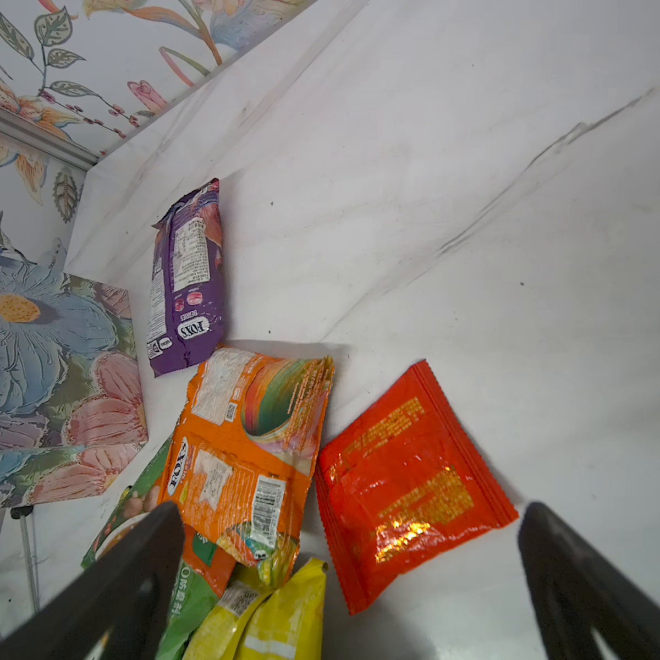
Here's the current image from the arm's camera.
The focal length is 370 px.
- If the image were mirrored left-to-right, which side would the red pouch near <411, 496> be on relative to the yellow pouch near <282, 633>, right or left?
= left
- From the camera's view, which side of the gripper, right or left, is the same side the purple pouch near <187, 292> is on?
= left
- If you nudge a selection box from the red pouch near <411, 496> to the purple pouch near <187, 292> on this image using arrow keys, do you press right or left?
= left
